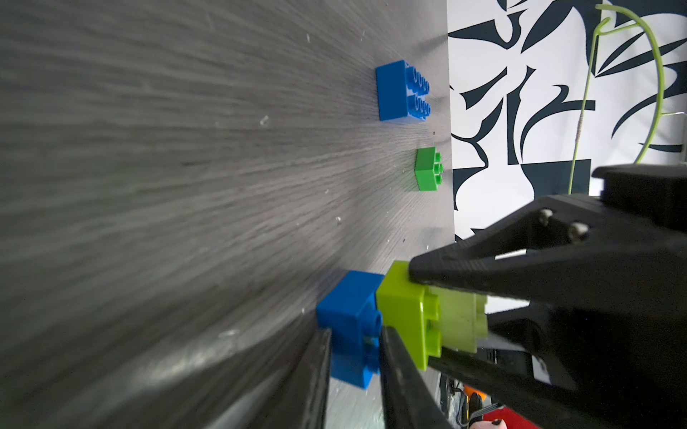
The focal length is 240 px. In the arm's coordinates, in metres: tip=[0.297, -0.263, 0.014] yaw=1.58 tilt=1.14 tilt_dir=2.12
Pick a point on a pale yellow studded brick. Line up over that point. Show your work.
Pale yellow studded brick: pixel (461, 315)
Spot straight below the gripper: (341, 339)
Offset right in the picture ≈ 0.020 m
Offset up in the picture ≈ 0.010 m
Picture right, in the arm's axes = (cos(yaw), sin(yaw)) = (cos(1.58), sin(1.58)) = (-0.009, 1.000)
Picture up, in the arm's axes = (-sin(yaw), cos(yaw)) = (-1.000, -0.009)
Move = offset right × picture right + offset up × picture up = 0.020 × (-0.009, 1.000) + 0.010 × (-1.000, -0.009) = (-0.010, 0.020) m
Target = tip + move = (0.297, -0.263) + (-0.010, 0.020) = (0.287, -0.243) m
Distance to move = √((-0.010)² + 0.020²) = 0.022 m
Lined up to begin with (within 0.02 m)? 0.022 ≥ 0.02, so no
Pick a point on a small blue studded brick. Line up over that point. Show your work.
Small blue studded brick: pixel (347, 309)
Spot straight below the gripper: (341, 339)
Offset right in the picture ≈ -0.013 m (as if seen from straight overhead; perspective puts the point's pixel right of the landing spot)
Offset up in the picture ≈ 0.018 m
Picture right, in the arm's axes = (cos(yaw), sin(yaw)) = (cos(1.58), sin(1.58)) = (-0.009, 1.000)
Picture up, in the arm's axes = (-sin(yaw), cos(yaw)) = (-1.000, -0.009)
Move = offset right × picture right + offset up × picture up = -0.013 × (-0.009, 1.000) + 0.018 × (-1.000, -0.009) = (-0.018, -0.013) m
Target = tip + move = (0.297, -0.263) + (-0.018, -0.013) = (0.279, -0.276) m
Distance to move = √((-0.018)² + (-0.013)²) = 0.022 m
Lined up to begin with (within 0.02 m)? 0.022 ≥ 0.02, so no
